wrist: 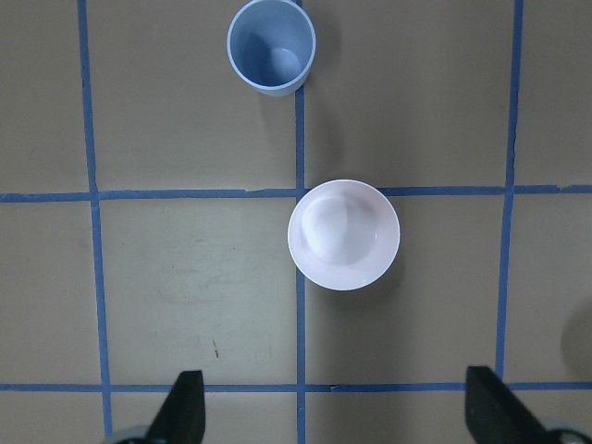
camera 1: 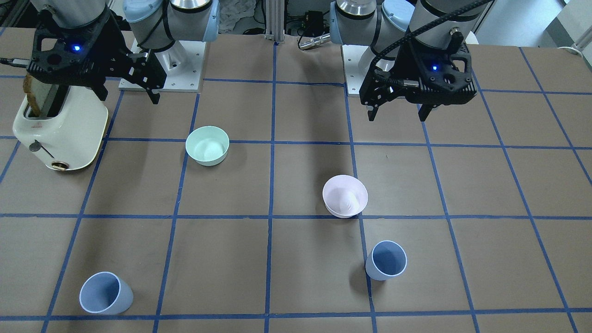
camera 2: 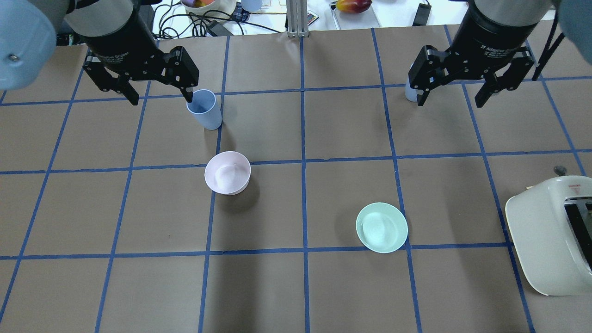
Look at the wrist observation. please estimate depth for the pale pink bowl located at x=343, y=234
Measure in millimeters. about 493 millimetres
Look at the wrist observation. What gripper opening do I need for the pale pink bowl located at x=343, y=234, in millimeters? about 120 millimetres
